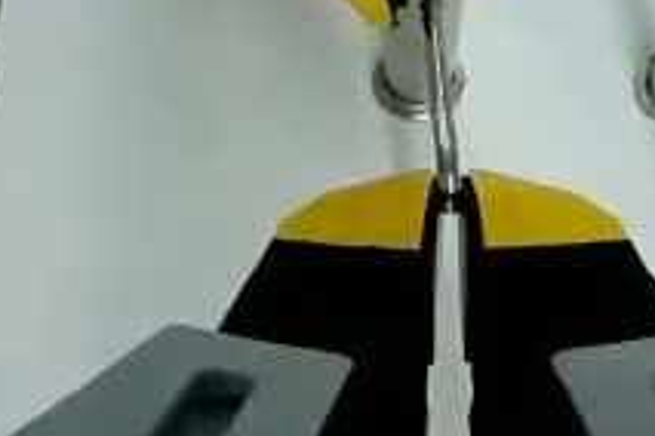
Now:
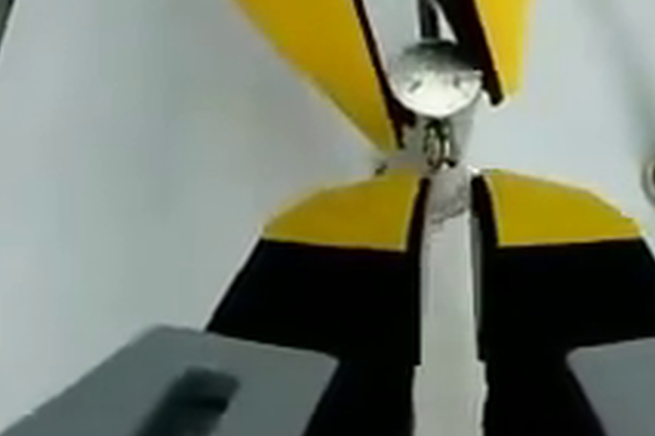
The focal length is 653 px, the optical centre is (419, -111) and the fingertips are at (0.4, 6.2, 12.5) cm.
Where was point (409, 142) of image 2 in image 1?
[402, 20]
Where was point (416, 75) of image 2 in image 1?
out of view
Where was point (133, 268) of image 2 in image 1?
[152, 192]
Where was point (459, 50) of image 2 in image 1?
out of view
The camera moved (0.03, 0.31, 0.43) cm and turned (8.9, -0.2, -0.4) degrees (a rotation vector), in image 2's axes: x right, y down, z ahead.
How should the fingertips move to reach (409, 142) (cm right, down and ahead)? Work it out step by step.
Match in image 1: (402, 20)
Lens distortion: too large to triangulate
Depth by eye ~ 15.6 cm
Right of the camera ~ -0.2 cm
Down from the camera ~ 6.4 cm
Offset = (right, down, depth) - fingertips = (-0.2, 6.4, 15.6) - (0.4, 6.2, 12.5) = (-0.6, 0.2, 3.1) cm
Would closing now pinch that exact spot? no
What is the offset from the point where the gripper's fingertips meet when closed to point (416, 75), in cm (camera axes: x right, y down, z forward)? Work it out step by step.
Match in image 1: out of view, so can't triangulate
Depth by eye ~ 13.1 cm
Right of the camera = (x - centre x) * depth / focal length = (416 - 419) * 13.1 / 653 = -0.1 cm
Down from the camera = (y - centre y) * depth / focal length = (75 - (-111)) * 13.1 / 653 = 3.7 cm
Offset = (right, down, depth) - fingertips = (-0.1, 3.7, 13.1) - (0.4, 6.2, 12.5) = (-0.5, -2.5, 0.6) cm
Would closing now pinch that exact spot? no
